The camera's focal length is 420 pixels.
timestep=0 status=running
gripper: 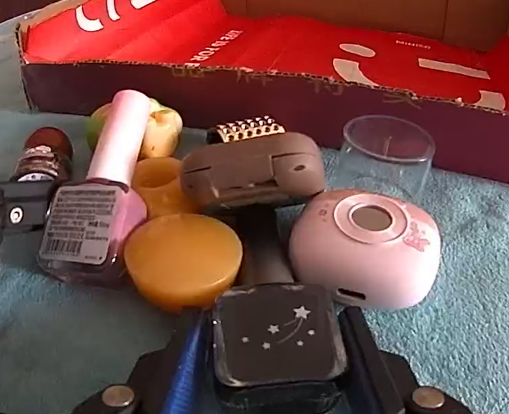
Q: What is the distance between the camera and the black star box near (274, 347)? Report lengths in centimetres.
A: 9.9
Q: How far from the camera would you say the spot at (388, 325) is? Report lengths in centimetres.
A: 12.7
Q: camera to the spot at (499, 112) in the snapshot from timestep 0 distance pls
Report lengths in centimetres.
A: 15.7
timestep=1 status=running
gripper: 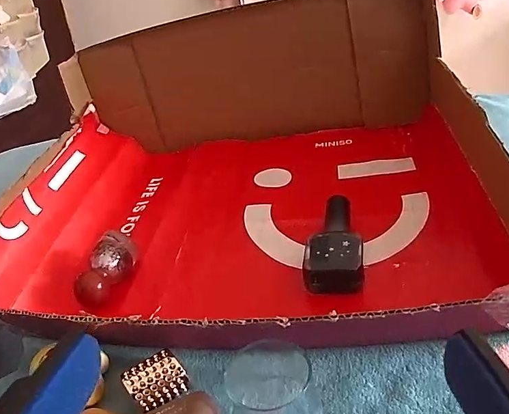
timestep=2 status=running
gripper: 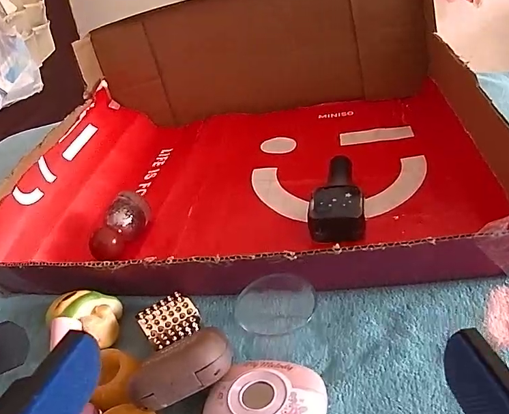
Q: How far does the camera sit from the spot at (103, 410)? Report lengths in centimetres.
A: 18.2
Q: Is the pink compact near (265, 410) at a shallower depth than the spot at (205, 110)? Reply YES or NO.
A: YES
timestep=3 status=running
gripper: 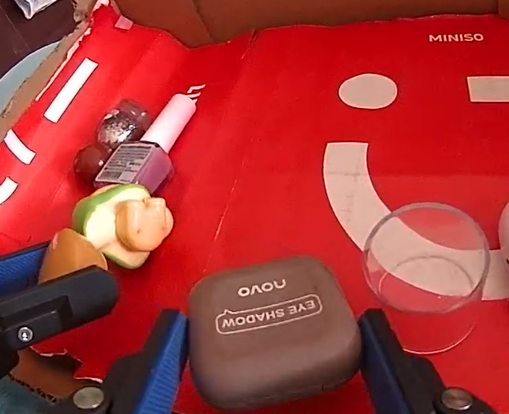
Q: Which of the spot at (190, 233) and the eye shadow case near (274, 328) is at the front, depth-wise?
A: eye shadow case near (274, 328)
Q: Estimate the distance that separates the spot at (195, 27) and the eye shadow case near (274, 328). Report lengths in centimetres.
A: 26.2
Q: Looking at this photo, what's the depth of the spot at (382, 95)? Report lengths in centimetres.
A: 21.0
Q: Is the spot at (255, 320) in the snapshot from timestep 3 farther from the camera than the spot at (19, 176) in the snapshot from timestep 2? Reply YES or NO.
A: NO
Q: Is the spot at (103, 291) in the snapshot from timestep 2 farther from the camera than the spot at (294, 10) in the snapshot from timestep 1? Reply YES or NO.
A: NO
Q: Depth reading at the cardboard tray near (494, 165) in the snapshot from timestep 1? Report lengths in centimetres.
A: 20.9
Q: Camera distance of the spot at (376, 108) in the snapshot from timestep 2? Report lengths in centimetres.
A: 39.6
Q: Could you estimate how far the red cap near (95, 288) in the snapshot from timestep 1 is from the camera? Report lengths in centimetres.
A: 25.7
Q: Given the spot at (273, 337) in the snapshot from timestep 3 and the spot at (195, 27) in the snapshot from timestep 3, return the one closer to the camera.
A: spot at (273, 337) in the snapshot from timestep 3
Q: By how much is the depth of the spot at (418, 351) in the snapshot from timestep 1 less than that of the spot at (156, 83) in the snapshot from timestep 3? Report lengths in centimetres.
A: 9.6
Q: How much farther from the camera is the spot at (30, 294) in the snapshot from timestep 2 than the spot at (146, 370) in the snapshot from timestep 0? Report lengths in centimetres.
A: 18.9
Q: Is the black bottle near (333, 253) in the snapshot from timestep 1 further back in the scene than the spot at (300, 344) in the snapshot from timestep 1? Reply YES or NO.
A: YES
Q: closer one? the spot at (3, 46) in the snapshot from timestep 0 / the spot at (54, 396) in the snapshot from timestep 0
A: spot at (54, 396) in the snapshot from timestep 0
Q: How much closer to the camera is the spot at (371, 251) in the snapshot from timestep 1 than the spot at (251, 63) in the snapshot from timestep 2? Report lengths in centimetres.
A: 15.4
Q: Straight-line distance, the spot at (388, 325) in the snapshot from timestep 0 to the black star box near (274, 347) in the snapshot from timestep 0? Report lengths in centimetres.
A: 4.7
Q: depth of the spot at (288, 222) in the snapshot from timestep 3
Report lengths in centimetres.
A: 17.7
